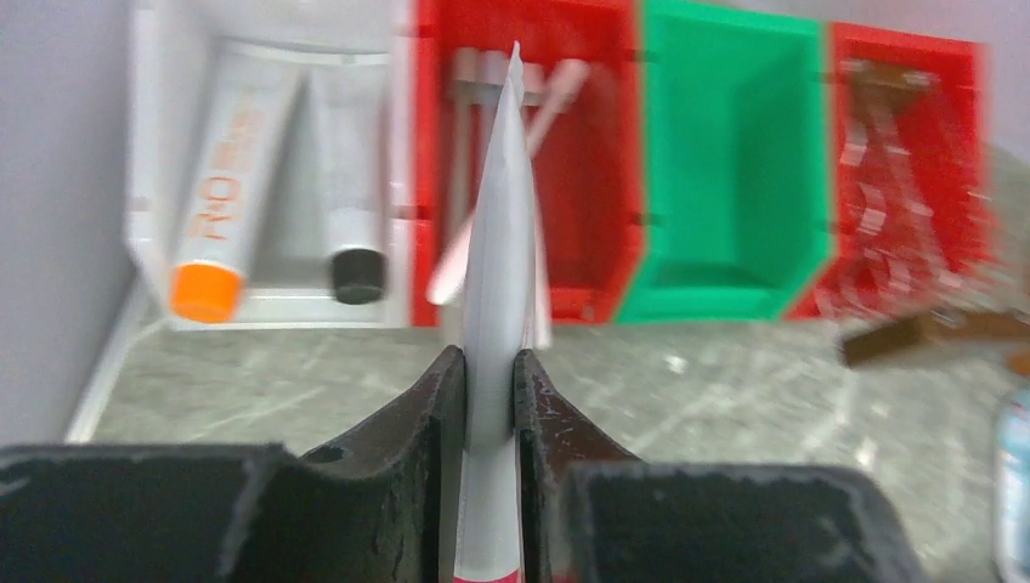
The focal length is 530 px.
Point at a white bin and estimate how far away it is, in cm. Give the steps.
Position in the image: (180, 27)
Edges: (129, 164), (411, 164)
Size in the image = 411 - 129 = 282 px
Physical size ~ 12.0 cm
Depth = focal length * physical size / size in the image = 530 * 12.0 / 282 = 22.6 cm
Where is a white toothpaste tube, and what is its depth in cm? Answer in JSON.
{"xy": [255, 81], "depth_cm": 29.0}
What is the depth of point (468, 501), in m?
0.138
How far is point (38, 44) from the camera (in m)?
0.199
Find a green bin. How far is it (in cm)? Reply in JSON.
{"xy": [735, 100], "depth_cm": 36.4}
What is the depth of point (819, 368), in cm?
39.0
